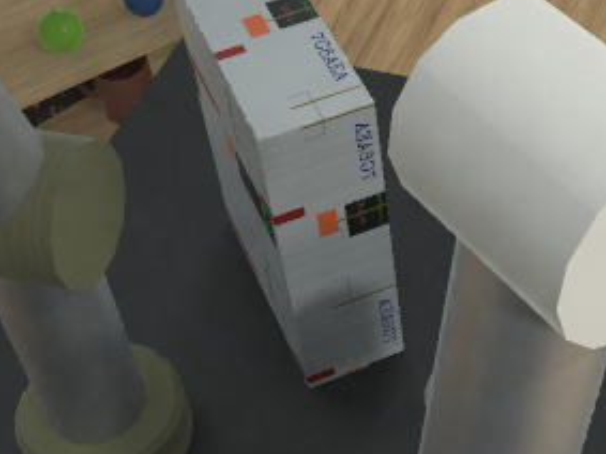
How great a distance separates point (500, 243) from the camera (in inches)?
14.51

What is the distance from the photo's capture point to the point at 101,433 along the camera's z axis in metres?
0.73

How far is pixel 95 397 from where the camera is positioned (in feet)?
2.31

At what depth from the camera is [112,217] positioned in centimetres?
64.7

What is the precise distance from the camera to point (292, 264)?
2.316ft

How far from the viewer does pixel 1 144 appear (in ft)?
1.87

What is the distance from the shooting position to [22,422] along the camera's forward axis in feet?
2.46

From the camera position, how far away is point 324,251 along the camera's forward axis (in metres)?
0.71
